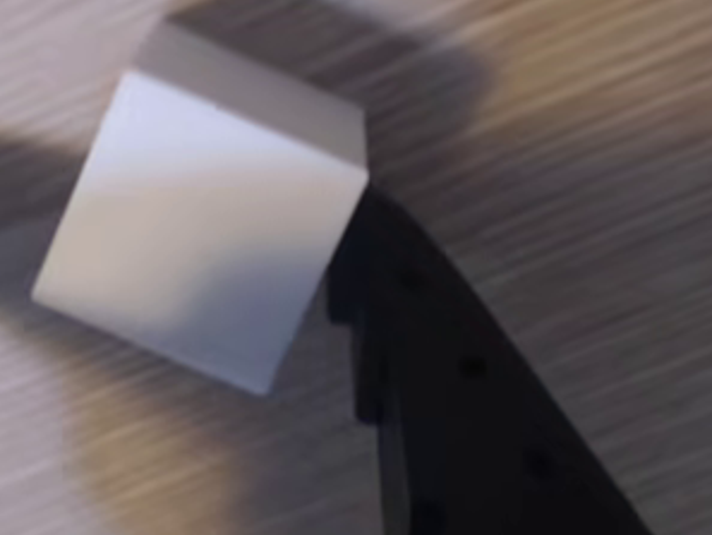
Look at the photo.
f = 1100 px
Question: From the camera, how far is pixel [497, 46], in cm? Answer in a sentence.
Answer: The estimated depth of pixel [497, 46] from the camera is 12.6 centimetres.

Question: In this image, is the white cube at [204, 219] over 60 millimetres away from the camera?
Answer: yes

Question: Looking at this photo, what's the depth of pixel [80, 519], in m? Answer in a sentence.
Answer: The range from the camera to pixel [80, 519] is 0.145 metres.

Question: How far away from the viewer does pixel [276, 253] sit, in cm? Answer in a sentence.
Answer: The distance between the lens and pixel [276, 253] is 10.6 centimetres.

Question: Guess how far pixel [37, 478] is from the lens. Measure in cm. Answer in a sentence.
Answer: From the lens, pixel [37, 478] is about 14.1 centimetres away.

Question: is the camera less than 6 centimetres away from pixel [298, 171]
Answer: no

